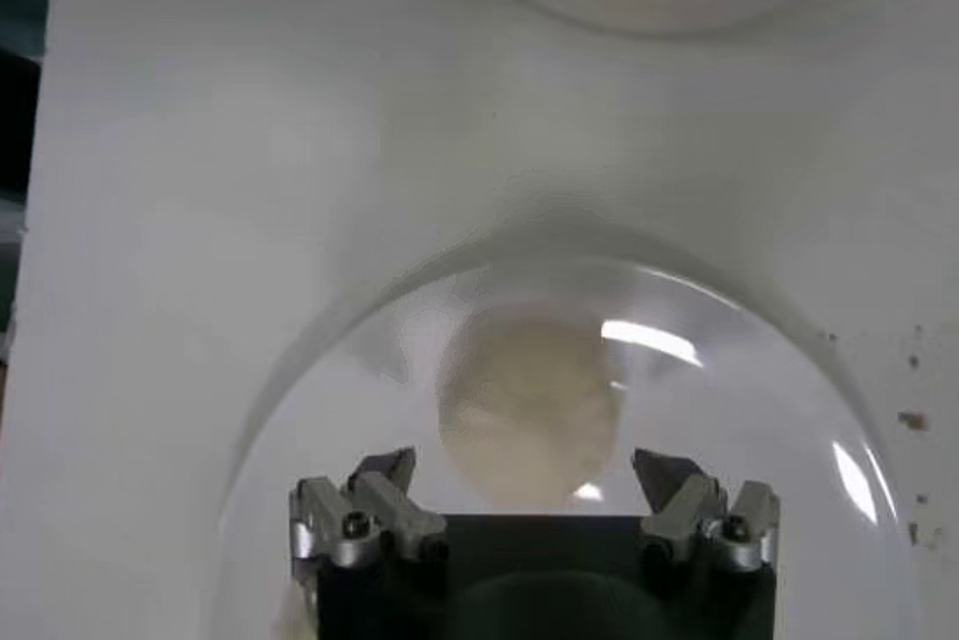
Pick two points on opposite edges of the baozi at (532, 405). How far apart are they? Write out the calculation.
Actual span ≈ 8.5 cm
Edges: (440, 405), (621, 405)
Span in the image = 621 - 440 = 181 px
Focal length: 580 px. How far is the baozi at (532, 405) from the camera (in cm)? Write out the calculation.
Depth = focal length × actual span / span in the image = 580 × 8.5 / 181 = 27.2 cm
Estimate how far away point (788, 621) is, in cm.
26.7
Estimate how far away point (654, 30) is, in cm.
28.7
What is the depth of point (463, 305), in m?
0.266
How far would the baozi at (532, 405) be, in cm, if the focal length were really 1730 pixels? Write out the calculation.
Depth = focal length × actual span / span in the image = 1730 × 8.5 / 181 = 81.2 cm
